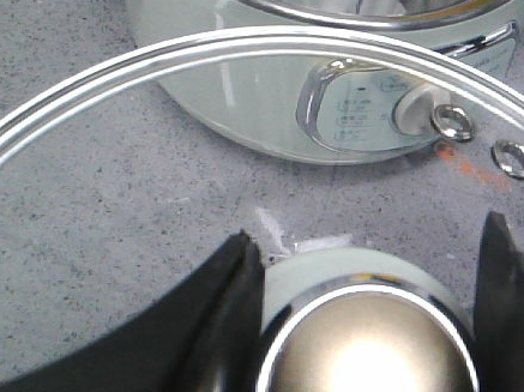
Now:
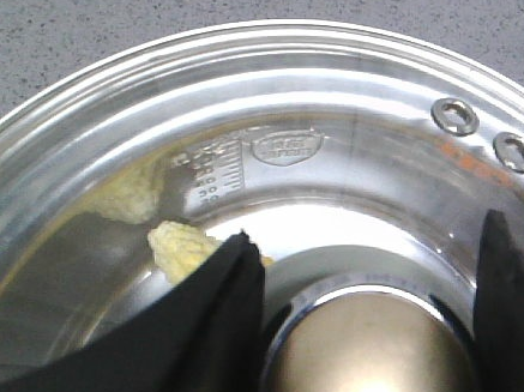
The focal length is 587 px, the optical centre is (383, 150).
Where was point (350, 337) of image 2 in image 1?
moved
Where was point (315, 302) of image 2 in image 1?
moved
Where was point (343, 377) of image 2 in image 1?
moved
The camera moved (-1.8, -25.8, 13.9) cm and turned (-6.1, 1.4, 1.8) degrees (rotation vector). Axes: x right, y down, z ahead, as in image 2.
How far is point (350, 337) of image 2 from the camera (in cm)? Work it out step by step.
Same point in image 1: it moved, so can't triangulate
Estimated depth ≈ 10.0 cm
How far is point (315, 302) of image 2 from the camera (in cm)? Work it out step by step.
Same point in image 1: it moved, so can't triangulate
Estimated depth ≈ 10.3 cm
